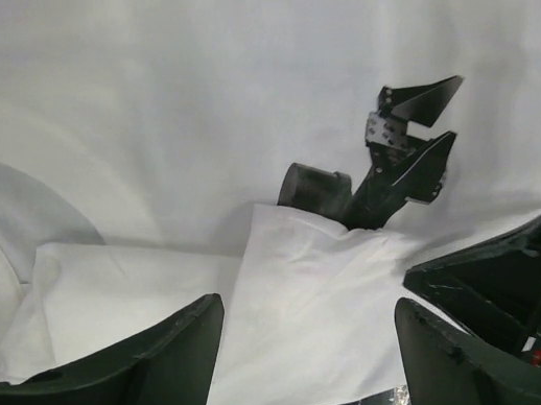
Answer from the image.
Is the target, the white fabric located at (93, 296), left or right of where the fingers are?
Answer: left
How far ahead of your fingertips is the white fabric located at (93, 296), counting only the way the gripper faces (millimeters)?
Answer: 28 millimetres
